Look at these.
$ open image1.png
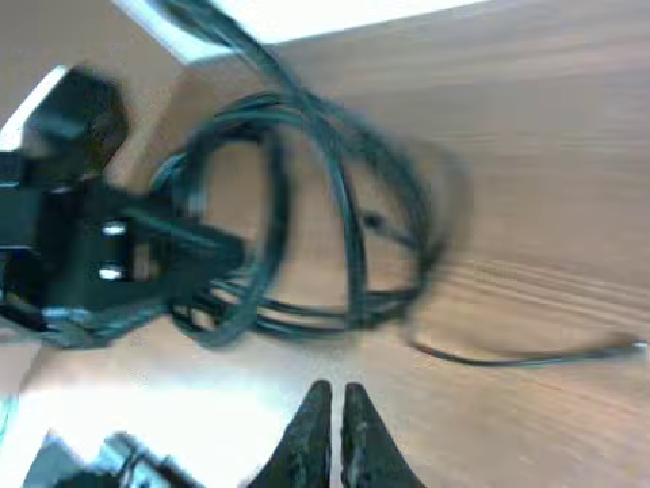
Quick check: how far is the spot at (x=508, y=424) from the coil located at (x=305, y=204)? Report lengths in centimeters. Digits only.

39.2

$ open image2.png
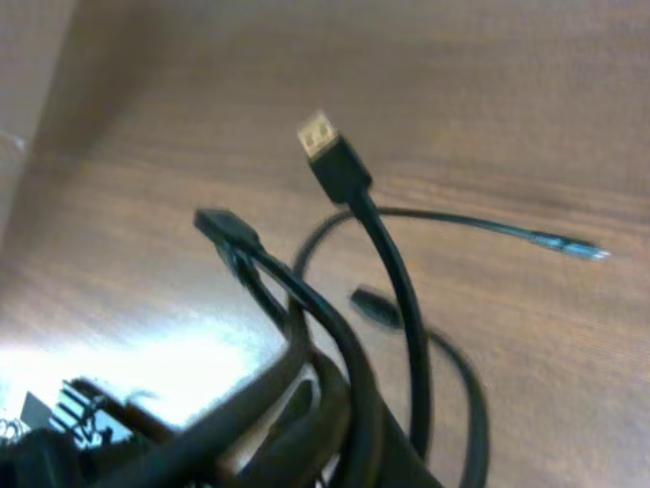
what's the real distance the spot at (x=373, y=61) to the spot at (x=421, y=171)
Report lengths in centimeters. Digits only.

14.4

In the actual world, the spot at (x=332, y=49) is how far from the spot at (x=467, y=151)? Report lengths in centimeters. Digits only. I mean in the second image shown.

21.3

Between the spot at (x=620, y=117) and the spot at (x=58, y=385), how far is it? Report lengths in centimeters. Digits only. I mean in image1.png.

95.6

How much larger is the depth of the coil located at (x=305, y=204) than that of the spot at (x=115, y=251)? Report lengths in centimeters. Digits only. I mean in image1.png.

45.4

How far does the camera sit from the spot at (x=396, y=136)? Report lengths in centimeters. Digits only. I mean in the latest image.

43.5

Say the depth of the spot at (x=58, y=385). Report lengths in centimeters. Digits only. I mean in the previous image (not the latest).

81.3

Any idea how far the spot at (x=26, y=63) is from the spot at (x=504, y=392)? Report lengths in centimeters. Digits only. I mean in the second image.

95.8

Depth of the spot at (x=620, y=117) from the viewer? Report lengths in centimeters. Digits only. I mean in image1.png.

43.6

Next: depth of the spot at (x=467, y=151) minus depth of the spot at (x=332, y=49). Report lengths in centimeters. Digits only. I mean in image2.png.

-10.8

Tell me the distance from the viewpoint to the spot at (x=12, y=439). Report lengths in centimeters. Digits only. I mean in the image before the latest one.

82.7

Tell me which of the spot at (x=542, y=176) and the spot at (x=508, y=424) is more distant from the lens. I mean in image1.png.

spot at (x=542, y=176)

